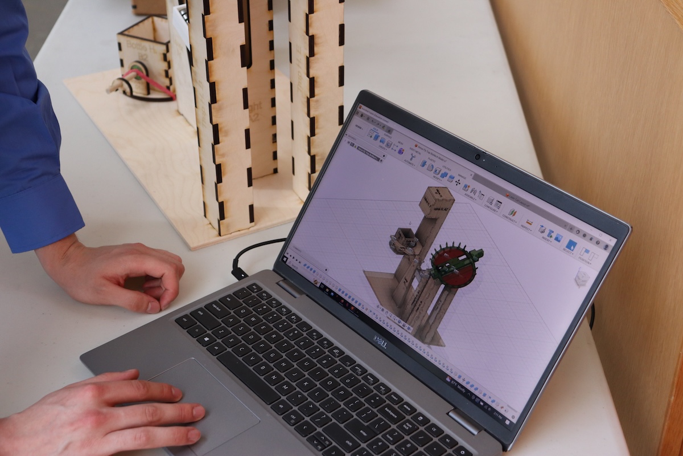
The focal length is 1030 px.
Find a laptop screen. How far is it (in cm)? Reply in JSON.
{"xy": [450, 260], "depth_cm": 110.6}
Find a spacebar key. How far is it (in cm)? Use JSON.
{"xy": [249, 377], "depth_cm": 111.1}
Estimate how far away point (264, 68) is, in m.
1.396
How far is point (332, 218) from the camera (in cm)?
121.5
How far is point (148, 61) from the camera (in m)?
1.660
